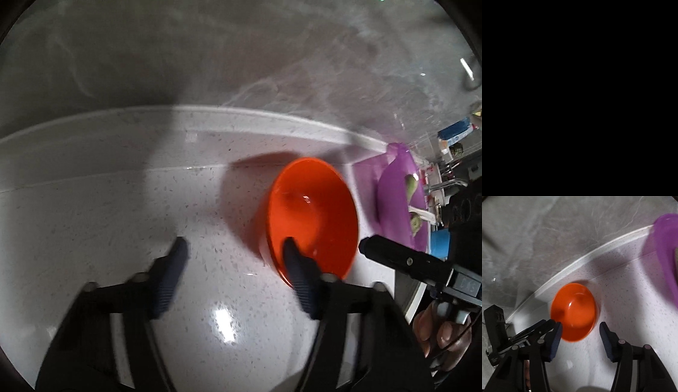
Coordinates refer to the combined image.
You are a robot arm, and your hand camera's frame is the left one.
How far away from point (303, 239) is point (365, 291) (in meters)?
0.093

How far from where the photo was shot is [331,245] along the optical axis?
15.2cm

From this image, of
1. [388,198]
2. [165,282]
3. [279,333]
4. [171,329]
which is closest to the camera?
[165,282]

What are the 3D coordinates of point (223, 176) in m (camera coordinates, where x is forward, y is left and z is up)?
(0.138, 0.010, 0.015)

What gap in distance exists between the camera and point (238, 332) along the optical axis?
0.119 meters

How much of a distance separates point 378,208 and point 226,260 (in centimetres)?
24.9

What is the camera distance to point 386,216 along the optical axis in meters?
0.200

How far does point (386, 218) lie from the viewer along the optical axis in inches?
7.90

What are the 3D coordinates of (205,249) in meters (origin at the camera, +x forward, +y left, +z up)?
(0.123, 0.021, -0.037)

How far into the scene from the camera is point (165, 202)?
11.8cm

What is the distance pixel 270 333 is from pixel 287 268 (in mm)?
83

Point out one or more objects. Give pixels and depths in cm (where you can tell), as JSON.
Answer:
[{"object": "orange bowl", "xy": [313, 217], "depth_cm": 16.7}, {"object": "white speckled countertop", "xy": [150, 211], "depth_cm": 11.3}, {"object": "purple bowl", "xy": [398, 199]}, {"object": "grey marble wall", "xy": [211, 54]}]

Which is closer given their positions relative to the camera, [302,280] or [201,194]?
[302,280]

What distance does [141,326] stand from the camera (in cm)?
4.8

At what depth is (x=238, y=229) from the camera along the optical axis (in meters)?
0.135

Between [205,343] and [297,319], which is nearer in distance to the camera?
[205,343]

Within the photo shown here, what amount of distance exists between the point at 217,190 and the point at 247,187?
2.4 cm

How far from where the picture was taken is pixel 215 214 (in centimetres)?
13.1
